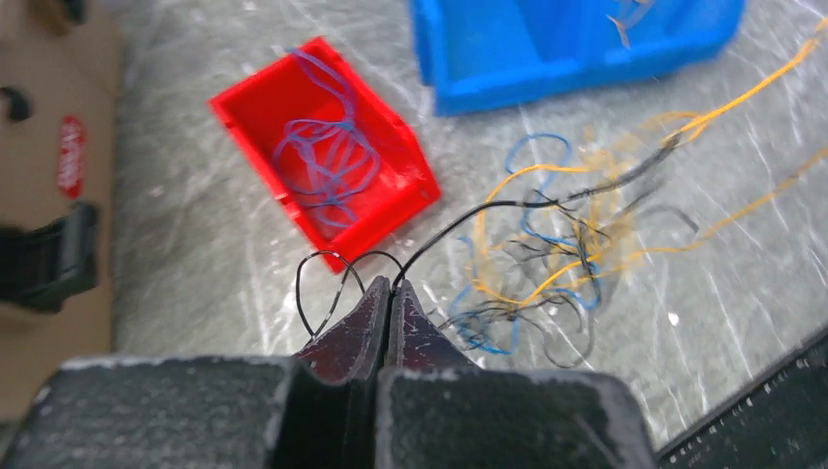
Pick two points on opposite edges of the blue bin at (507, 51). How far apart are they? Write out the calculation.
True span ≈ 30.2 cm
Edge pixels: (418, 57), (712, 57)
Apparent span = 712 - 418 = 294 px
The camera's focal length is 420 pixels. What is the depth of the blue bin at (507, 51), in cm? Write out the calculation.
Distance from the camera = focal length * true span / apparent span = 420 * 30.2 / 294 = 43.1 cm
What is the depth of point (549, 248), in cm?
39.3
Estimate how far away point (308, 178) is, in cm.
41.8
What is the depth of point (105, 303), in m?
0.359
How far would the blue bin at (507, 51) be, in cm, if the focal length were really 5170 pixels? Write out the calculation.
Distance from the camera = focal length * true span / apparent span = 5170 * 30.2 / 294 = 531.1 cm
